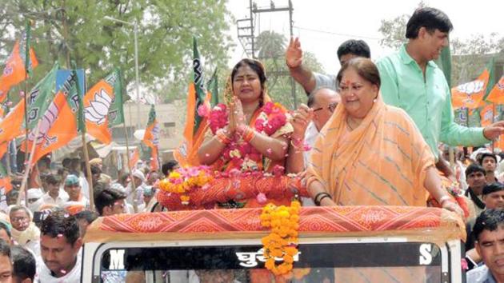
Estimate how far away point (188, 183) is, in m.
4.555
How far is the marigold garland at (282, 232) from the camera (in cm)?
353.3
